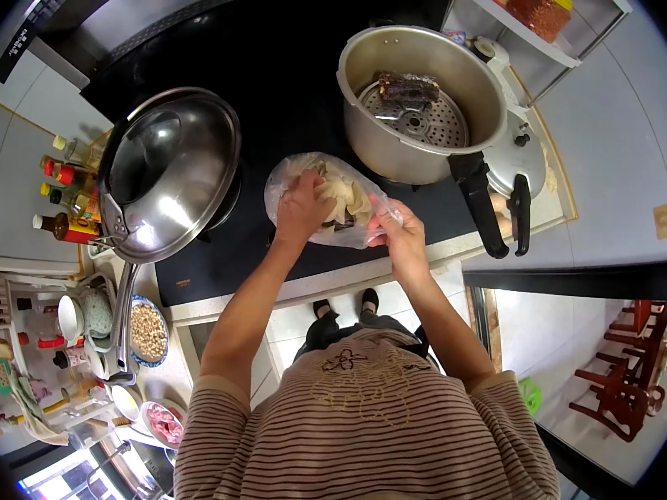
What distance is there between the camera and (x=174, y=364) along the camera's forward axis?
0.487 metres

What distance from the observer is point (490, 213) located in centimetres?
28.8

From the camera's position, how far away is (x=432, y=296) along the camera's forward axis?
0.310 metres

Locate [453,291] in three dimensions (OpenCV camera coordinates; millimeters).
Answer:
(643, 226, 1261)

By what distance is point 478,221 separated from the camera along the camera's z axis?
29.2cm

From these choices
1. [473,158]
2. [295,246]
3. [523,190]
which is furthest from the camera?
[523,190]

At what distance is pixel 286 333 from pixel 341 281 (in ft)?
2.858

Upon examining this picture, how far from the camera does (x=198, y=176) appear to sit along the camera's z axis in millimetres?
343

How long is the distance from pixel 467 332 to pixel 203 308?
501 mm

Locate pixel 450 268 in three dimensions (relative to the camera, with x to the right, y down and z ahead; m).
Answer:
(0.618, 0.100, 1.253)

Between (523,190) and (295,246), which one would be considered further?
(523,190)

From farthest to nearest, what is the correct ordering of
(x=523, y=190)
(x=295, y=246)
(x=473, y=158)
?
(x=523, y=190) > (x=295, y=246) > (x=473, y=158)

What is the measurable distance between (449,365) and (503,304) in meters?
1.171

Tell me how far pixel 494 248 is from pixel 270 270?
0.302m

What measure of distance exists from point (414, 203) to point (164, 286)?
0.577m

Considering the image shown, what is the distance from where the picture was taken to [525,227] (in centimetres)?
46.1

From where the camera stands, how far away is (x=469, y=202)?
297 mm

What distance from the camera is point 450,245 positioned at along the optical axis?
0.499 metres

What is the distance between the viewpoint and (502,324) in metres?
1.179

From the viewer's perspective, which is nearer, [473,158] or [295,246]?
[473,158]

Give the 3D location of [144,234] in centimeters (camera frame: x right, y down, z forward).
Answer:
(-31.6, -2.3, 34.5)

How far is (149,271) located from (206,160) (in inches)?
14.52
